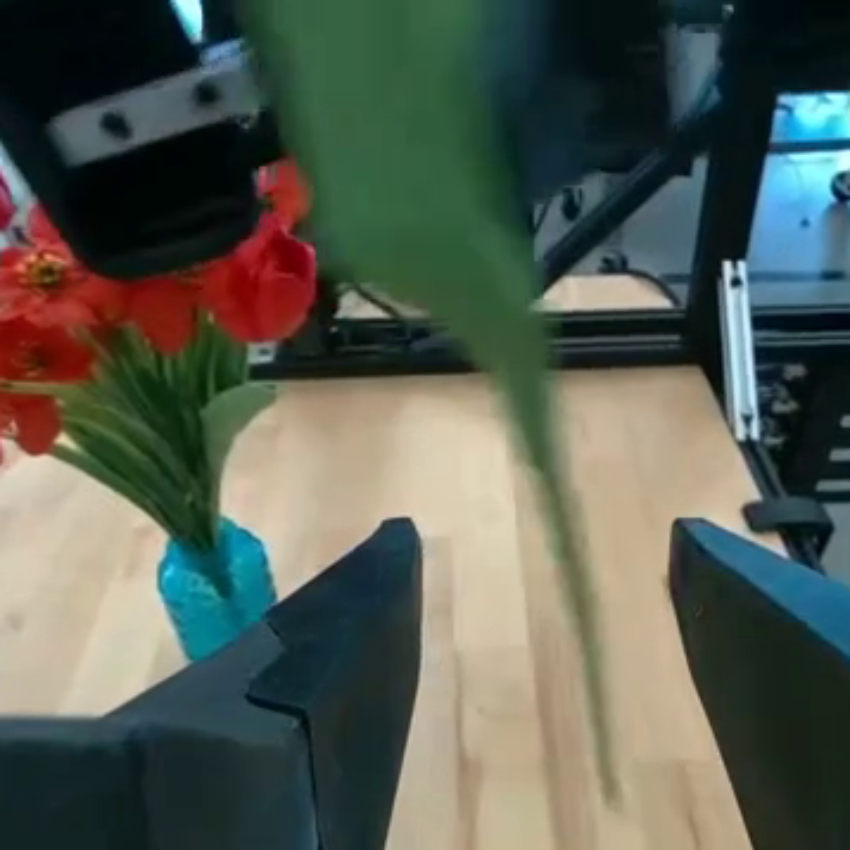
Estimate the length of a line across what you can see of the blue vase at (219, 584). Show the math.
True size ≈ 5.2 cm
Edges: (167, 606), (266, 566)
Size in pixels = sqrt((266 - 167)^2 + (606 - 566)^2) = 107 px
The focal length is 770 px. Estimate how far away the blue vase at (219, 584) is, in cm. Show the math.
Distance from the camera = focal length * true size / size in pixels = 770 * 5.2 / 107 = 37.4 cm
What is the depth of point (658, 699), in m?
0.452
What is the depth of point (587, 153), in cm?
11.7
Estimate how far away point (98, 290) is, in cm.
21.1
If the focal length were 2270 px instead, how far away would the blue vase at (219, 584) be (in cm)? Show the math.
Distance from the camera = focal length * true size / size in pixels = 2270 * 5.2 / 107 = 110.3 cm
